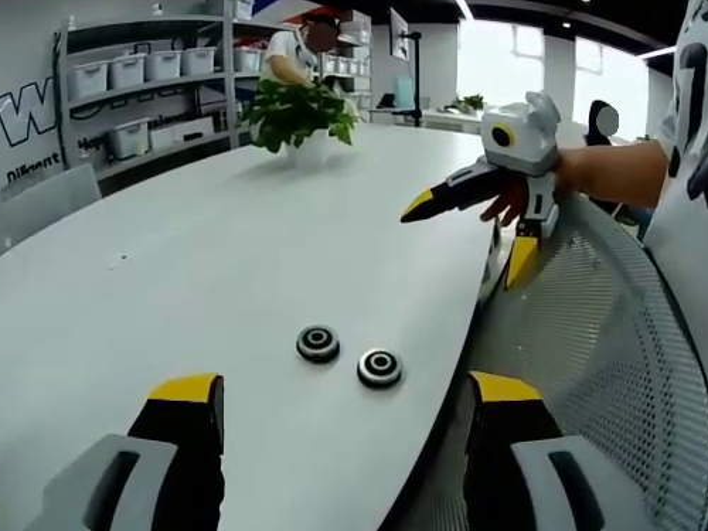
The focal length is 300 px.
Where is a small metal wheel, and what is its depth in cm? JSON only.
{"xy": [316, 343], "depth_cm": 28.9}
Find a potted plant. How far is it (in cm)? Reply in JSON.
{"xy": [298, 116], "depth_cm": 84.5}
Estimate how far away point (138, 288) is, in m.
0.385
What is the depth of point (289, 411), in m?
0.237
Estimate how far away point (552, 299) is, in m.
0.242
